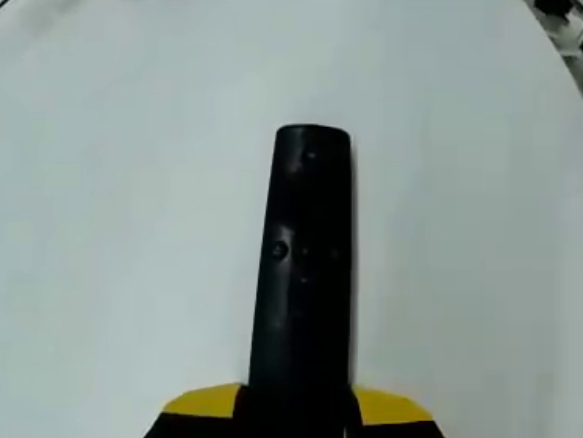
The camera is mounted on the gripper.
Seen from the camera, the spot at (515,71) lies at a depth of 8.1 in.
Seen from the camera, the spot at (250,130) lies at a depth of 7.0 in.
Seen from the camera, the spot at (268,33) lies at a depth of 8.5 in.
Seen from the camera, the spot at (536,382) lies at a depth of 4.5 in.
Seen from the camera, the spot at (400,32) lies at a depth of 8.6 in.
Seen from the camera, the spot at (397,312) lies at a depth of 5.3 in.
